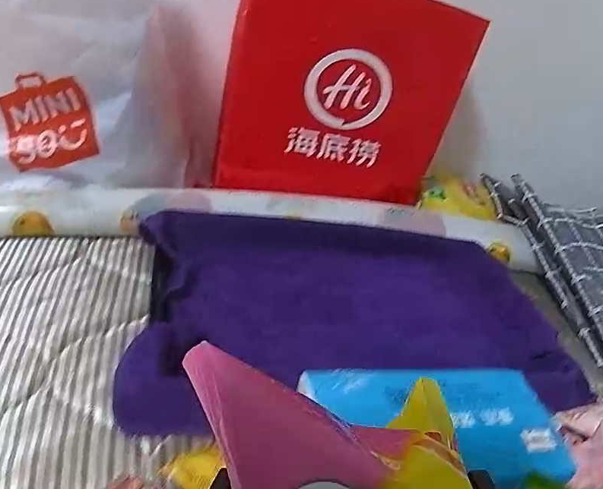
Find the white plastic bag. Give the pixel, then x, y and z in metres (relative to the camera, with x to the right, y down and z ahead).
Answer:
(42, 61), at (-0.215, -0.166, 0.329)

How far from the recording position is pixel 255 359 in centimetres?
31.5

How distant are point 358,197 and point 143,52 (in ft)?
0.90

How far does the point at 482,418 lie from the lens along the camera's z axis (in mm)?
231

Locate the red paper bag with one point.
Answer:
(347, 84)

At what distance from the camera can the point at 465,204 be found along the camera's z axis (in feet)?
1.86

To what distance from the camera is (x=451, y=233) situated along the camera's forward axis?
1.616ft

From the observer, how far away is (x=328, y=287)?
0.41 metres

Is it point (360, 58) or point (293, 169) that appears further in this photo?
point (293, 169)

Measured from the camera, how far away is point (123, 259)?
397 mm

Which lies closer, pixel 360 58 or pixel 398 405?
pixel 398 405

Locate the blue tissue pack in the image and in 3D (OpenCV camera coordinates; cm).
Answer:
[483,433], at (9.8, 9.9, 22.2)

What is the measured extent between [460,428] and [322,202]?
0.28m

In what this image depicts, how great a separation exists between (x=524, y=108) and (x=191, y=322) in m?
0.54

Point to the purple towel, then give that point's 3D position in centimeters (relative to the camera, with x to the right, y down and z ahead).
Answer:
[347,304], at (3.8, 5.1, 39.2)

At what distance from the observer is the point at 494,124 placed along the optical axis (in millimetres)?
615

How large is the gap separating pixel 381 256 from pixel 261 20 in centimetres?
26.0

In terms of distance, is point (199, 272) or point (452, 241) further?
point (452, 241)

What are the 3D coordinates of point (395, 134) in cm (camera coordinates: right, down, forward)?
(9.4, -12.0, 47.9)

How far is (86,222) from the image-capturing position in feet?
1.30

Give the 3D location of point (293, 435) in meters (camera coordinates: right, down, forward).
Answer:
(-0.002, 0.035, 0.081)
